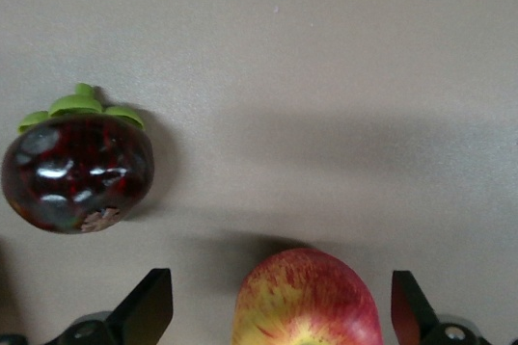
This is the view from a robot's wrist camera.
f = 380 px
Input: Tell me which is closer to the gripper: the glossy dark mangosteen at (77, 170) or the apple at (307, 314).
Output: The apple
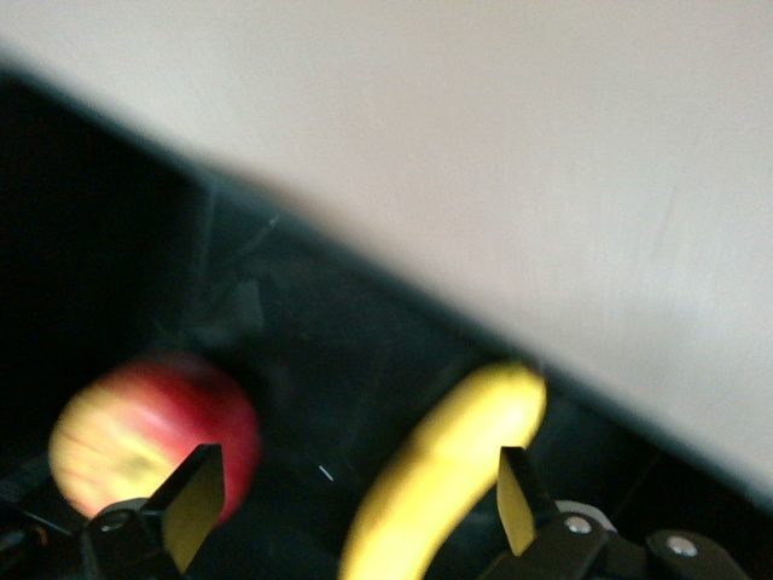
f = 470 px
Input: Tell me which is closer to the gripper: the curved yellow banana at (448, 465) or the shallow rectangular black plastic box at (301, 314).
Output: The curved yellow banana
